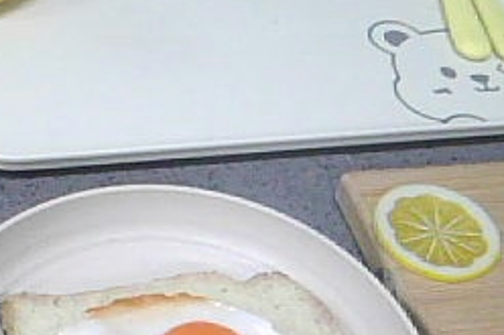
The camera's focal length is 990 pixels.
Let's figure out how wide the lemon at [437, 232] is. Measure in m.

0.060

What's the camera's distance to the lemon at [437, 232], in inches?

18.2

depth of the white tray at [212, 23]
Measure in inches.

22.7

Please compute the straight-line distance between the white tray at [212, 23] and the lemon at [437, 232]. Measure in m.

0.199

